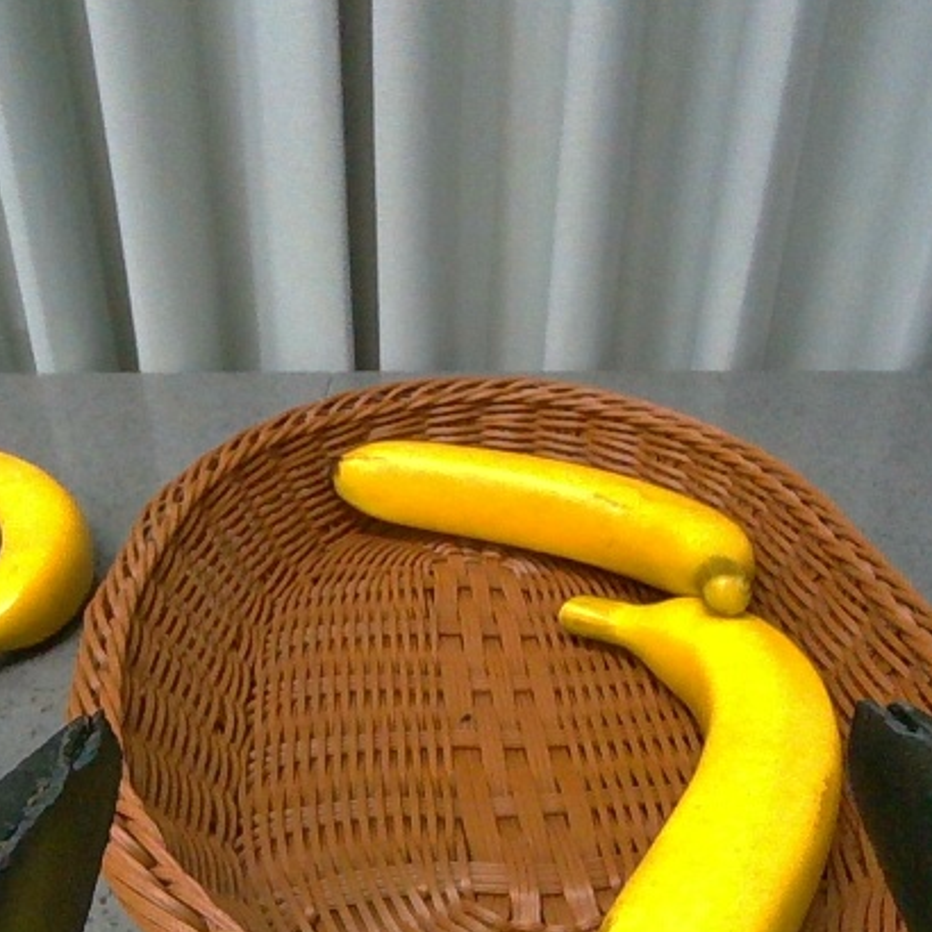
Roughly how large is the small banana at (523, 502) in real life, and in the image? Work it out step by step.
Physical size ≈ 17.7 cm
Opposite edges: (343, 452), (752, 566)
Size in pixels = √((752 − 343)² + (566 − 452)²) = 425 px
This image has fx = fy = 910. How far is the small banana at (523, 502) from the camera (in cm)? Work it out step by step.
Depth = focal length × physical size / size in pixels = 910 × 17.7 / 425 = 37.9 cm
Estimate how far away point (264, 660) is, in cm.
34.0
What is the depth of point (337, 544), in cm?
40.7
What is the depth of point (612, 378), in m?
0.635
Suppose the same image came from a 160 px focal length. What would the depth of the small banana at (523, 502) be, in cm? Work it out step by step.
Depth = focal length × physical size / size in pixels = 160 × 17.7 / 425 = 6.7 cm
